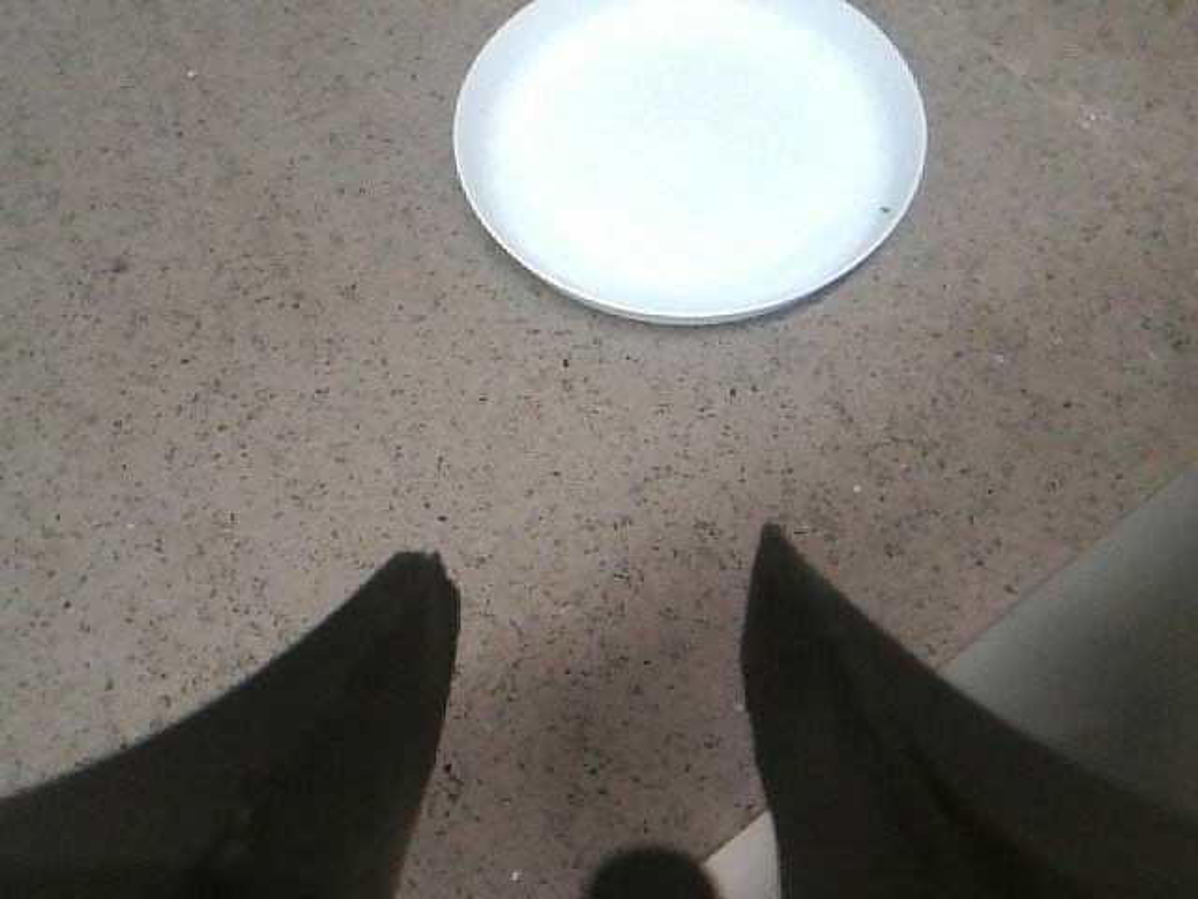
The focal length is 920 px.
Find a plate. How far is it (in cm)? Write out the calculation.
Pixel: (687, 160)
Edge pixels: (457, 162), (921, 162)
Apparent size = 921 - 457 = 464 px
Actual size ≈ 17.8 cm
Distance from the camera = focal length × actual size / apparent size = 920 × 17.8 / 464 = 35.3 cm
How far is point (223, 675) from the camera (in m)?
0.291
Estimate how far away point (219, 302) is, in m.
0.355
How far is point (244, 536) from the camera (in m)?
0.312
